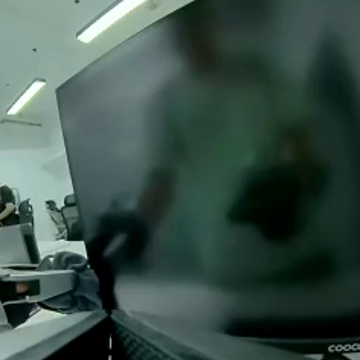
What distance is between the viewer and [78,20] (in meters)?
2.518

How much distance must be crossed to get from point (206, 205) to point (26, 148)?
5294 millimetres

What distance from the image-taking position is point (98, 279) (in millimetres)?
283

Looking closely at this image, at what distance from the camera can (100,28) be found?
83.74 inches

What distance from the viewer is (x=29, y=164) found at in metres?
4.255

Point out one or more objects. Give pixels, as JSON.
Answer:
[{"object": "screen", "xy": [328, 134]}]

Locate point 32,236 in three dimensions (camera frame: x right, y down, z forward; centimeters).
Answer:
(-52.8, 21.0, 70.6)

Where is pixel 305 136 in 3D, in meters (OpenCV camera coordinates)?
(0.104, -0.036, 0.188)

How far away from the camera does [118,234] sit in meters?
0.265

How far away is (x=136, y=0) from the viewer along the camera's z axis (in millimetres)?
1930

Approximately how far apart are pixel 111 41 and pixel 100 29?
1.050m

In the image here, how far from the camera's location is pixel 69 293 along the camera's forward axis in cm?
25.2

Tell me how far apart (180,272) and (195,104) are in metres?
0.170

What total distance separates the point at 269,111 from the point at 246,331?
208mm

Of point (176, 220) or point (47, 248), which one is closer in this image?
point (176, 220)

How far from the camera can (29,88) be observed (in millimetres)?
2732

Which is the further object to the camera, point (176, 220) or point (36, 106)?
point (36, 106)

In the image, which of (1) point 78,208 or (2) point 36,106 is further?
(2) point 36,106
